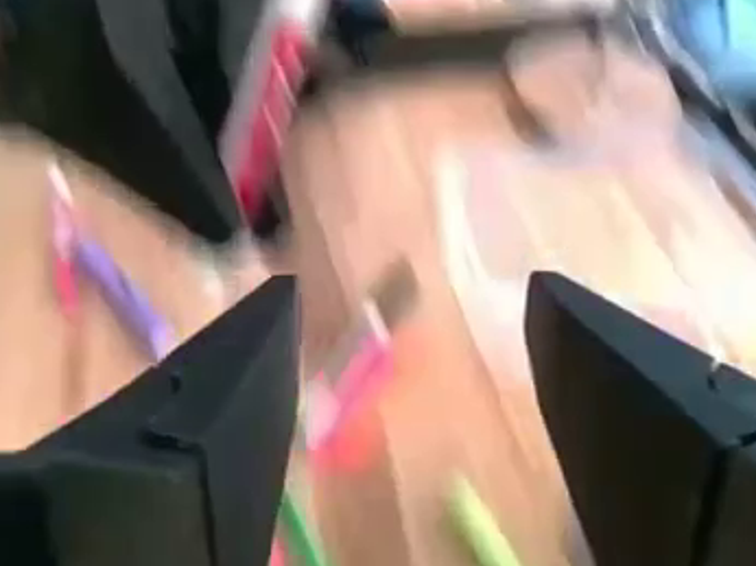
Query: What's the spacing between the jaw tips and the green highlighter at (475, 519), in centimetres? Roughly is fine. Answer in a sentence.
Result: Measured from the fingertips, the green highlighter at (475, 519) is 30 cm away.
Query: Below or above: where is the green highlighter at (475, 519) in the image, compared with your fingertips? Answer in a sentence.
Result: The green highlighter at (475, 519) appears below the fingertips in the image.
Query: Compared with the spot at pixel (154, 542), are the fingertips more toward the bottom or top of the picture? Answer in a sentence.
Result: The fingertips are closer to the top edge than the spot at pixel (154, 542).
